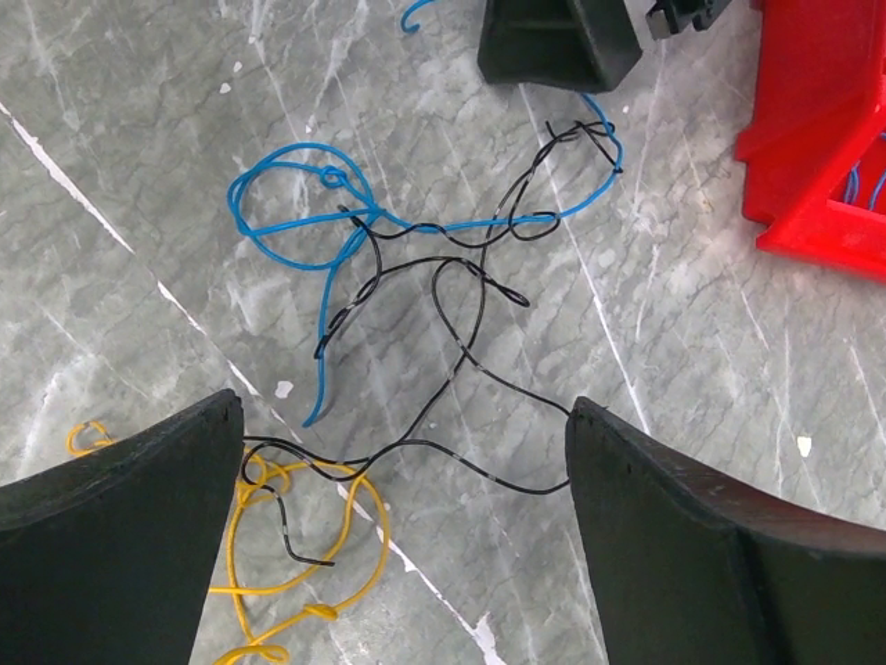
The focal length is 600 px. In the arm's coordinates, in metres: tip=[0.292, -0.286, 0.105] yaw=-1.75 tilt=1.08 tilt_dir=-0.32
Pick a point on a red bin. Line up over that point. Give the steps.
Red bin: pixel (843, 47)
Going straight down, the gripper lands at: (357, 419)
Error right in the image ≈ 0.185 m
Error up in the image ≈ 0.151 m
Image right, in the arm's axes = (cos(yaw), sin(yaw)) = (cos(-1.75), sin(-1.75)) = (-0.178, -0.984)
Image up, in the arm's axes = (-sin(yaw), cos(yaw)) = (0.984, -0.178)
Move = error right * image right + error up * image up = 0.185 * (-0.178, -0.984) + 0.151 * (0.984, -0.178) = (0.116, -0.209) m
Target = tip + move = (0.292, -0.286) + (0.116, -0.209) = (0.408, -0.495) m
Distance to move = sqrt(0.116^2 + (-0.209)^2) = 0.239 m
Lined up before the move (within 0.02 m)? 0.239 >= 0.02, so no
